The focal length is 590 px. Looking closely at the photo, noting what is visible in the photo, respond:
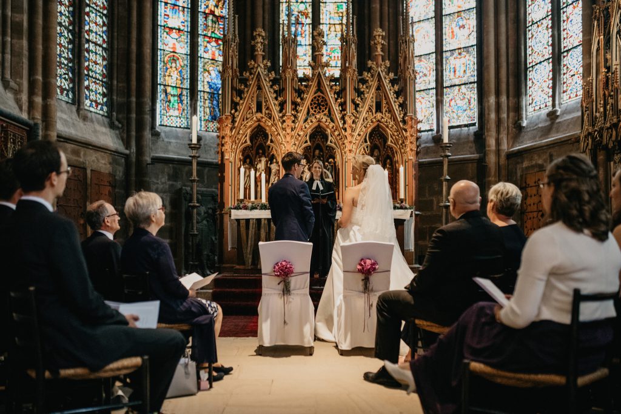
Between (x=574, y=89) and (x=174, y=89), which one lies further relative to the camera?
(x=174, y=89)

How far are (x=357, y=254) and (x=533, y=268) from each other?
2.68 metres

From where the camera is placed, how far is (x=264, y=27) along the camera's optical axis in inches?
540

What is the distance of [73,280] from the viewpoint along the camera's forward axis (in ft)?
8.23

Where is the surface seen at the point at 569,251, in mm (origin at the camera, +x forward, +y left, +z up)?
(2342, -1029, -178)

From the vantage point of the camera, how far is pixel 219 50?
14.2 metres

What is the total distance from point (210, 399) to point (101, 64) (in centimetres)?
1058

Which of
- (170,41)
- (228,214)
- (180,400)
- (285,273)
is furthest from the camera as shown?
(170,41)

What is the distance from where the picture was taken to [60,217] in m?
2.57

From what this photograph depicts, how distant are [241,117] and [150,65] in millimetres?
4929

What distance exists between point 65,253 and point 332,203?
5.39 meters

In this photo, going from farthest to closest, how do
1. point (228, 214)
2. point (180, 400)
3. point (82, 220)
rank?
1. point (82, 220)
2. point (228, 214)
3. point (180, 400)

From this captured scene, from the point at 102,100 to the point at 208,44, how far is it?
2.99 metres

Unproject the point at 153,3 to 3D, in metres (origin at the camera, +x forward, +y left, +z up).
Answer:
(13.41, 3.58, 4.62)

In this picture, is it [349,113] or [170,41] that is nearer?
[349,113]

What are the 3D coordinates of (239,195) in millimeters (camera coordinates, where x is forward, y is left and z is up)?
(9102, 1090, 178)

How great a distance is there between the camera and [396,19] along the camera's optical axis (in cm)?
1379

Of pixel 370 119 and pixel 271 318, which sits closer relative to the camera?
pixel 271 318

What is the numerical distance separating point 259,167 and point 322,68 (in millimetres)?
1884

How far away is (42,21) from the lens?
10344 mm

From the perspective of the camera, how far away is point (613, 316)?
2.53 m

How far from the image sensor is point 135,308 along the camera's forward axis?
9.57 ft

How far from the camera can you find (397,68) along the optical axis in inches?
533
